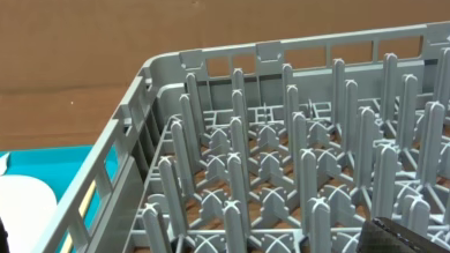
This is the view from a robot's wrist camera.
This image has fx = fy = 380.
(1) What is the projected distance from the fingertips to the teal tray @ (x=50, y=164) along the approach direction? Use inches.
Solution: About 12.7 in along the axis.
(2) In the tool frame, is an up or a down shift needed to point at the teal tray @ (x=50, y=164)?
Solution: Go down.
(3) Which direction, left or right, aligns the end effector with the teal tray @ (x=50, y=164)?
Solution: That's left.
